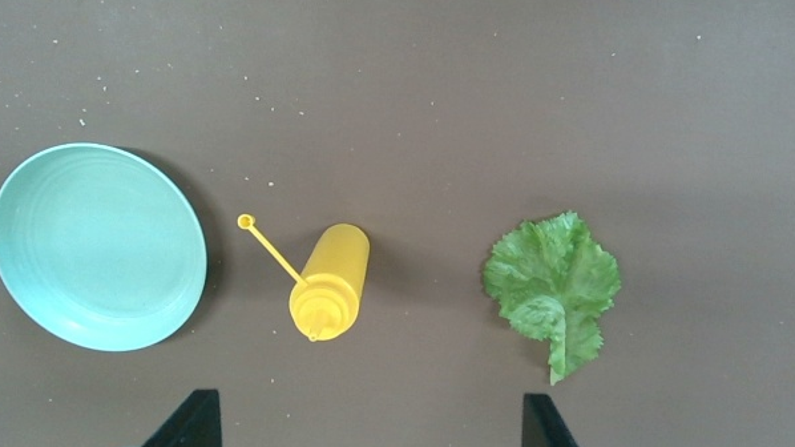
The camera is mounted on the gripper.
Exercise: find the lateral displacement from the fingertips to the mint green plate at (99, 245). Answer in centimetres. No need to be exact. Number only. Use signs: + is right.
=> -28
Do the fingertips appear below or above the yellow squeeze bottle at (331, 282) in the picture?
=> below
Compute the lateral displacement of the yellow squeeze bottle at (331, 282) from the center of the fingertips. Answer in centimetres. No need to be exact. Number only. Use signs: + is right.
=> -4
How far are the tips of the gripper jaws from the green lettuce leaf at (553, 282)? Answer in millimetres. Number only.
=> 349
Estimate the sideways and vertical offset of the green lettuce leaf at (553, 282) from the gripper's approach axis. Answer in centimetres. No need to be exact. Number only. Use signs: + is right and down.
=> 15, 4
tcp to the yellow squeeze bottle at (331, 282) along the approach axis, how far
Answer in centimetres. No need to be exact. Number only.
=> 19
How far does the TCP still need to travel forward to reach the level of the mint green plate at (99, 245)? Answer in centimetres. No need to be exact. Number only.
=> 33
